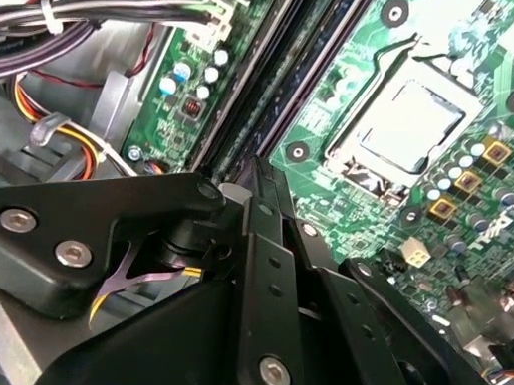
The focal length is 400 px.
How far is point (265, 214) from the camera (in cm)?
12.3
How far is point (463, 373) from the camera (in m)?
0.09
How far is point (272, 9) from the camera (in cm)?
16.5
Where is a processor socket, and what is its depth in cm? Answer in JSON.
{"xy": [413, 110], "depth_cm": 18.3}
